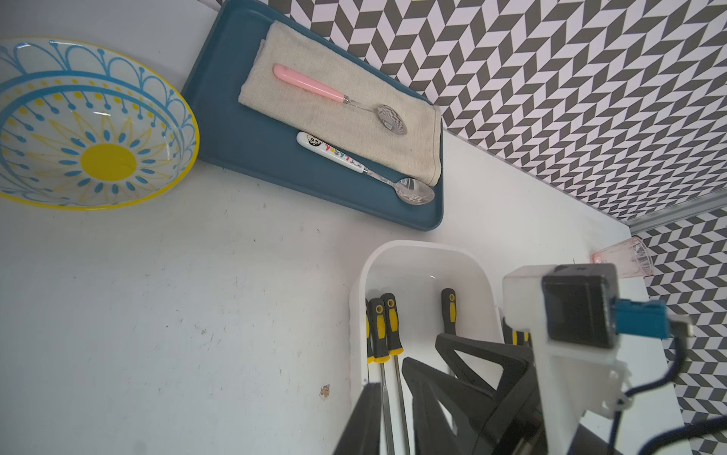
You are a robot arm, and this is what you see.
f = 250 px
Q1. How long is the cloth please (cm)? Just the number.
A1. 28.0

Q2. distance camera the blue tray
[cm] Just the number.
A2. 29.1

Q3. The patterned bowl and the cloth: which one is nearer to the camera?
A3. patterned bowl

